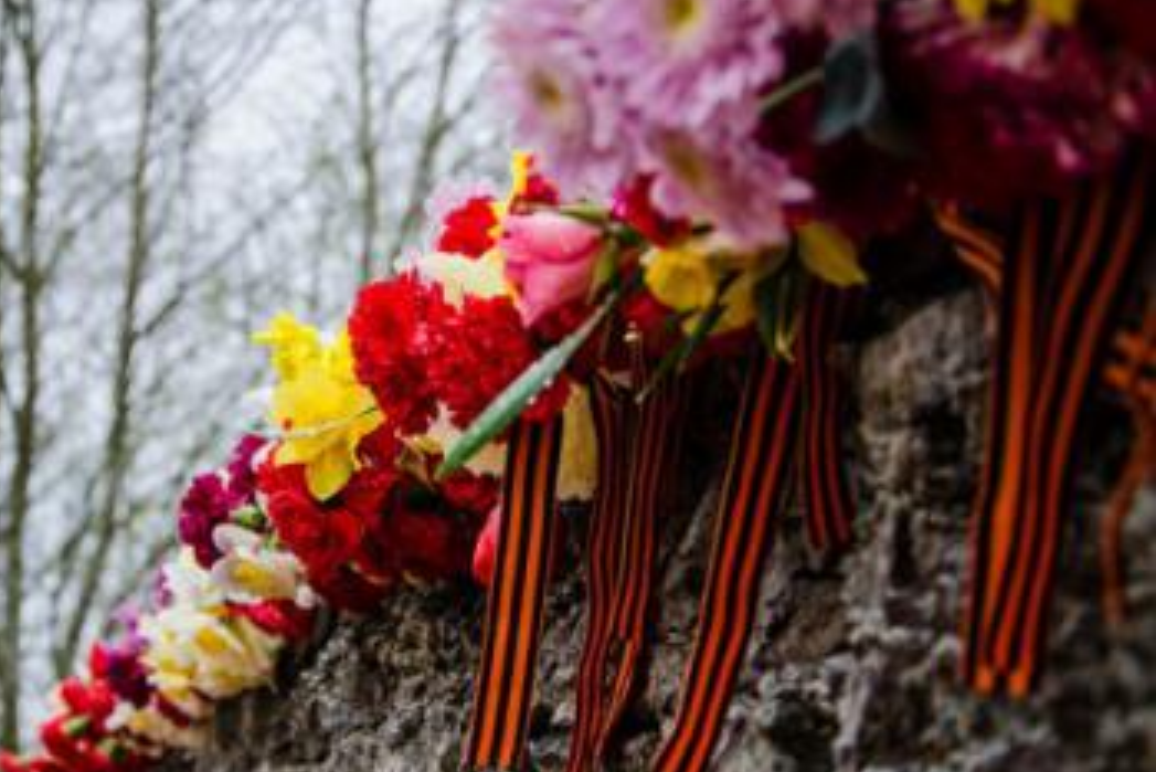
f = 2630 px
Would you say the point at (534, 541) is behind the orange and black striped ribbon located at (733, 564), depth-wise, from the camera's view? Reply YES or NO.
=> YES
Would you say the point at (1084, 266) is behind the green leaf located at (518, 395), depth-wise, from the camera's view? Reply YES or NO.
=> NO
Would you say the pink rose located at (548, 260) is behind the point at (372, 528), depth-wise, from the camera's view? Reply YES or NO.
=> NO
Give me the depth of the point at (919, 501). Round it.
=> roughly 40 in
